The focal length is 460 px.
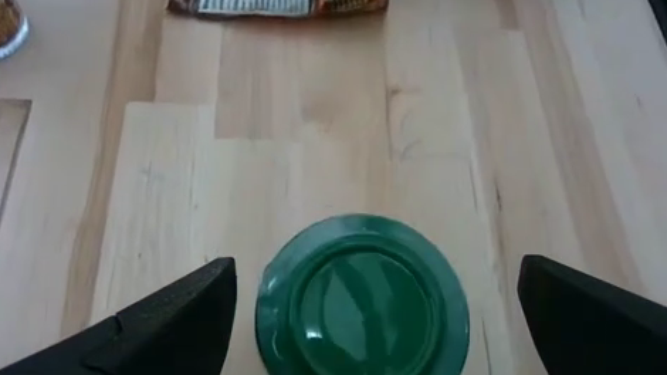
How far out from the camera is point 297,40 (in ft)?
0.836

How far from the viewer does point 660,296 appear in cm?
21.5

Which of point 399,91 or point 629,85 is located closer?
point 399,91

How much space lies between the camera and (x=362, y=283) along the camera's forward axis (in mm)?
91

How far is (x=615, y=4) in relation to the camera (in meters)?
0.297

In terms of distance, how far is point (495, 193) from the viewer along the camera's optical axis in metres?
0.229

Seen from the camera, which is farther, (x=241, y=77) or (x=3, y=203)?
(x=241, y=77)

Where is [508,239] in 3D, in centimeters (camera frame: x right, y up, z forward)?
(8.4, -2.5, 21.9)

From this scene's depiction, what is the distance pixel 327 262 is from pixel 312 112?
15.4cm

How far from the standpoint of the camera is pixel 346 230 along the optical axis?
0.097 m

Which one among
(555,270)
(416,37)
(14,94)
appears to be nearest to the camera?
(555,270)

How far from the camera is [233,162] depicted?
0.220 m

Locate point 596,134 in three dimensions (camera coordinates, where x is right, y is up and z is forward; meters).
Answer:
(0.145, 0.029, 0.251)

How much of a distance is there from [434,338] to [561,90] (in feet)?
0.731

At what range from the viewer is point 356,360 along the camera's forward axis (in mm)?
86

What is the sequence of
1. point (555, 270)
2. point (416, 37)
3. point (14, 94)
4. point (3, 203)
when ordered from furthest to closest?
point (416, 37), point (14, 94), point (3, 203), point (555, 270)

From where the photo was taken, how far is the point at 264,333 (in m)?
0.090

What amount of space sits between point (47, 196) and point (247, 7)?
0.459 ft

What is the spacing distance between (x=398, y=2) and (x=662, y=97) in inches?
6.53

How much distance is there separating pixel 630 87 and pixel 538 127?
2.82 inches

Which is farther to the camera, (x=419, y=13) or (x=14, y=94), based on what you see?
(x=419, y=13)

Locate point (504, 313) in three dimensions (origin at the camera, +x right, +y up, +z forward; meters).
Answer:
(0.077, -0.056, 0.204)

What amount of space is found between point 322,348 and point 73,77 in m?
0.211
